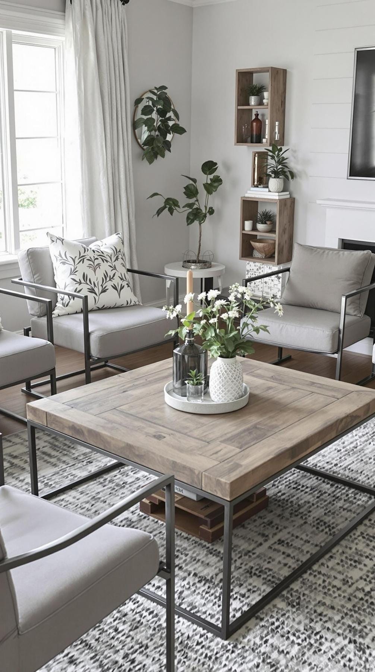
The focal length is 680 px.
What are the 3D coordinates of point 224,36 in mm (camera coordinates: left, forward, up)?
(-320, 5844, 2591)

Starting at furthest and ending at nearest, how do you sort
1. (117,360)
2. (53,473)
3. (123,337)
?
(117,360) > (123,337) > (53,473)

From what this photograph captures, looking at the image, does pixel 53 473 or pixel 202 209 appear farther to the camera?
pixel 202 209

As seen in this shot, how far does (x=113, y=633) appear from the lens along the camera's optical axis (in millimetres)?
2070

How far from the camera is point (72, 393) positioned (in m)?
2.72

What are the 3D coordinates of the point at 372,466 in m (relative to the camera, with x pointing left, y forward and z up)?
(-0.88, 3.20, -0.62)

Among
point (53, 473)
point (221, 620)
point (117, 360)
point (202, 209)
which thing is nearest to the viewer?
point (221, 620)

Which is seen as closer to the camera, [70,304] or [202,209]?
[70,304]

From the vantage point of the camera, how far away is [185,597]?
224cm

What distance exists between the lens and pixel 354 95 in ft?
16.5

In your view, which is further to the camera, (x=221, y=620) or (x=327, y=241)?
(x=327, y=241)

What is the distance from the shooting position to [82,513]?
2.73 meters

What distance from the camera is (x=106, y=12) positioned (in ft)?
16.6

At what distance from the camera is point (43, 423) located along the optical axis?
2.52 meters

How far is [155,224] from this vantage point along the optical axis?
6098 mm

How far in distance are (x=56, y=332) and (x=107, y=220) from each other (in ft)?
4.99

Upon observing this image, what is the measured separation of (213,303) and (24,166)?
281 cm

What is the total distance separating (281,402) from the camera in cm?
263

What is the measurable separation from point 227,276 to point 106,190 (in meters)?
1.52

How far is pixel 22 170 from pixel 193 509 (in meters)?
3.40

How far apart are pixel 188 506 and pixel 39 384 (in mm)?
2013

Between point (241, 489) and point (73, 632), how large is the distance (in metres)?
0.67

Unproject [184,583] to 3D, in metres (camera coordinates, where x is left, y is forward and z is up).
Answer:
(0.01, 2.30, -0.85)
